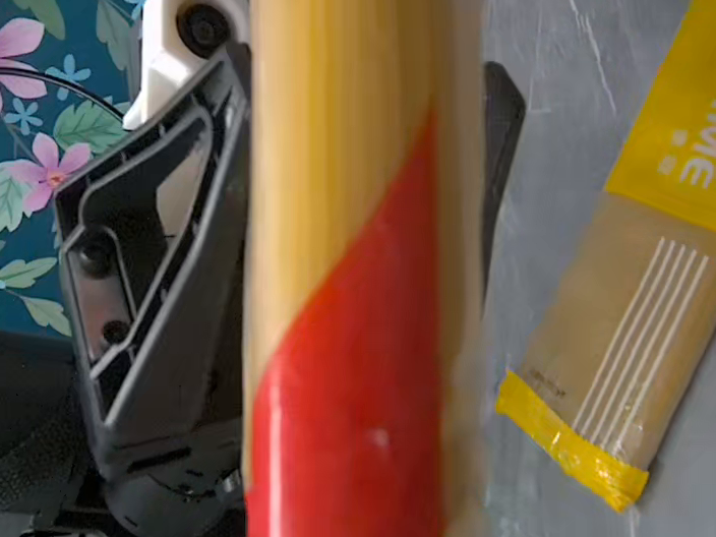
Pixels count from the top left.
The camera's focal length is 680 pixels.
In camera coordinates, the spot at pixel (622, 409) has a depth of thirty-two centimetres.
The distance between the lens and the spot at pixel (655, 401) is thirty-two centimetres.
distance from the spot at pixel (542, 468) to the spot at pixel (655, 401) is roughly eight centimetres
